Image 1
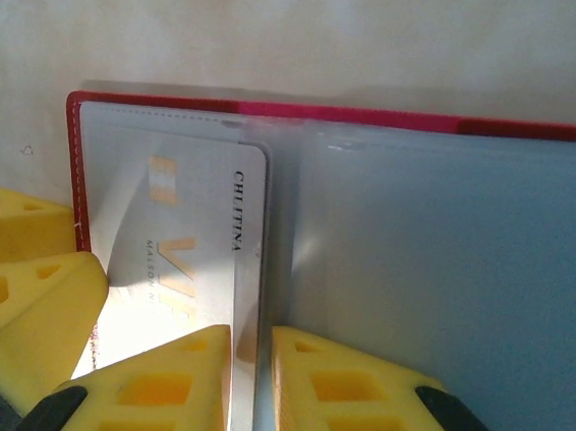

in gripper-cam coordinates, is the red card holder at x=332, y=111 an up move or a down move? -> up
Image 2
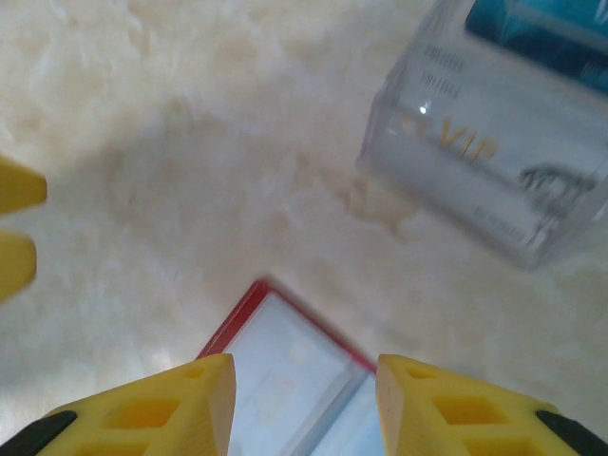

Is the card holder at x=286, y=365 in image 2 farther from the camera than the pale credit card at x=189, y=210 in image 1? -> yes
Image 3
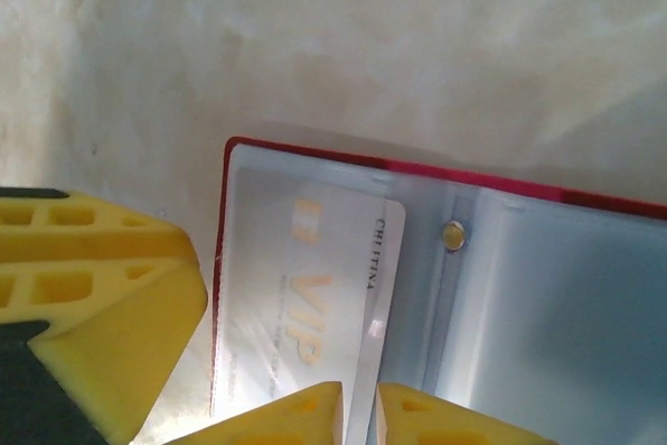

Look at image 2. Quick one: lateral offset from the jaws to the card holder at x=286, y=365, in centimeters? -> left: 0.9 centimeters
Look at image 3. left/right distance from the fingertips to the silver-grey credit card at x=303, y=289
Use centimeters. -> left: 1.8 centimeters
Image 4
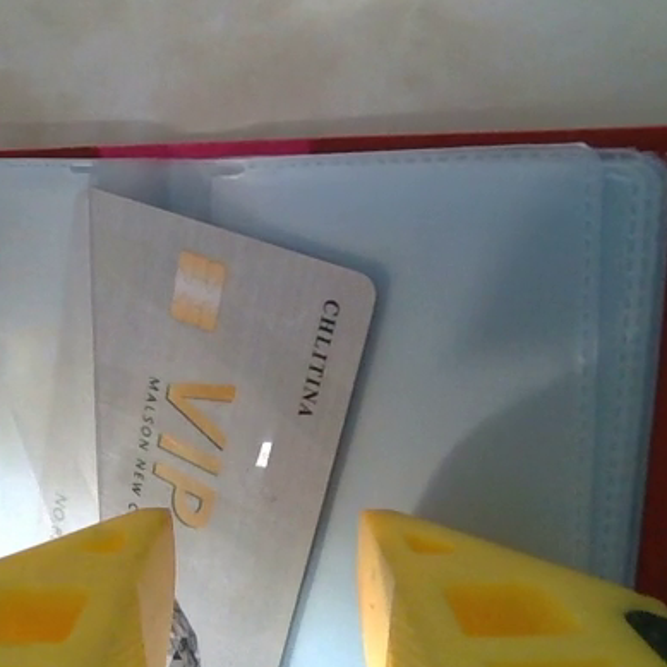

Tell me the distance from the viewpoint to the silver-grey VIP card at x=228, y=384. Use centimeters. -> approximately 10.3 centimeters
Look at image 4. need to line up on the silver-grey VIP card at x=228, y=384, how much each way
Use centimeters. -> left: 0.6 centimeters, up: 1.4 centimeters
